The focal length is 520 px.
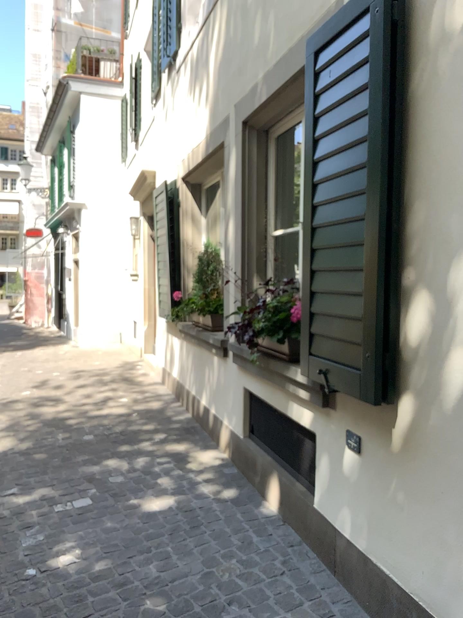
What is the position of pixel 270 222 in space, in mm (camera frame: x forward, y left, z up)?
(3576, -258, 583)

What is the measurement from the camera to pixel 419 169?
5.82ft

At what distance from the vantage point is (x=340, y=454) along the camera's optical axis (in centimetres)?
233

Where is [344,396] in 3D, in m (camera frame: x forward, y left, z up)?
(2.28, -0.49, -0.39)

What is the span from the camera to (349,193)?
201 cm

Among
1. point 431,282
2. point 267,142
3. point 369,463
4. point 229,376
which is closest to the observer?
point 431,282

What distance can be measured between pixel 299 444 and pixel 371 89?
5.75 ft

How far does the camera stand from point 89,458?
13.0 ft

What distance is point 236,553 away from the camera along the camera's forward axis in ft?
8.48

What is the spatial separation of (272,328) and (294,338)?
178mm

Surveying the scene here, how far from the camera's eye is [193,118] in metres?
4.78

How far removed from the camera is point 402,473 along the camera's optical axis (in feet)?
6.19

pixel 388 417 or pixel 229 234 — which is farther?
pixel 229 234

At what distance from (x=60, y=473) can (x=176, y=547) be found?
56.1 inches

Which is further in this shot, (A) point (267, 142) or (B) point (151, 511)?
(A) point (267, 142)

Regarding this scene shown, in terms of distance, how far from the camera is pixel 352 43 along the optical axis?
1979 millimetres

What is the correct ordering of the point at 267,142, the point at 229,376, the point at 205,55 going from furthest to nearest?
the point at 205,55 > the point at 229,376 > the point at 267,142

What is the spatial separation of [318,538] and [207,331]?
2263mm

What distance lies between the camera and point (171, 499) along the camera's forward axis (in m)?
3.22

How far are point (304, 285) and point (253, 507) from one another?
4.85ft

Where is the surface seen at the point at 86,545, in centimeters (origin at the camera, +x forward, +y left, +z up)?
(270, 75, -123)

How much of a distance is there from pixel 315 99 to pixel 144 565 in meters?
2.28

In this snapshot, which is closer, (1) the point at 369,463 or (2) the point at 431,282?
(2) the point at 431,282
